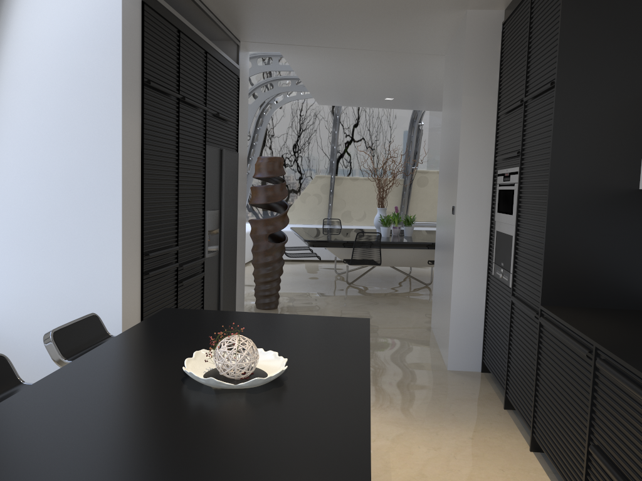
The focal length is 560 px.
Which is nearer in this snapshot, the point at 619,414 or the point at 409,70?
the point at 619,414

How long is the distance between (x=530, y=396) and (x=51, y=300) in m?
2.87

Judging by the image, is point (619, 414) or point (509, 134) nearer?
point (619, 414)

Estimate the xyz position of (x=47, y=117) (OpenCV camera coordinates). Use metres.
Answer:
(-1.57, -0.71, 3.19)

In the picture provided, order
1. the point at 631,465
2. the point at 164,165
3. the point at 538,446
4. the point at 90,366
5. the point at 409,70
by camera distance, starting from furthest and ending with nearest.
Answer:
the point at 409,70 > the point at 164,165 > the point at 538,446 > the point at 631,465 > the point at 90,366

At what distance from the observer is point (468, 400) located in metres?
3.95

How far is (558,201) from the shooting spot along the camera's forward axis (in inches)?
120

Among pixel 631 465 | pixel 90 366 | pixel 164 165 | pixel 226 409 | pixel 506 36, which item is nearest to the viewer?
pixel 226 409

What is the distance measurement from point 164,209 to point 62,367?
2103 mm

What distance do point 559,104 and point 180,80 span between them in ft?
8.30

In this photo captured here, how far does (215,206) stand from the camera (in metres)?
4.92

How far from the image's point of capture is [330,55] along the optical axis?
5981mm

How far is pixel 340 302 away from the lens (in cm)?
727

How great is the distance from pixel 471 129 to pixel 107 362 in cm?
345

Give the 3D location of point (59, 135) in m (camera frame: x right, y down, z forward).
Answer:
(-1.50, -0.60, 3.19)

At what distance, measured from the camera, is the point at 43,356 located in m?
3.33

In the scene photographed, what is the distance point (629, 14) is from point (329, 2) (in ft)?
7.12

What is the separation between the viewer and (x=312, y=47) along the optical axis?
5687 mm

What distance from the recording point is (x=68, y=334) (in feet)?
7.70

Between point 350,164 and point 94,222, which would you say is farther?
point 350,164

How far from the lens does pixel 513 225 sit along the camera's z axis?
3742 millimetres

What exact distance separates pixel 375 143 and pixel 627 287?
8.37 metres

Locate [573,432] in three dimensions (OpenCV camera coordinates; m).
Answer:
(1.18, 0.90, 2.60)
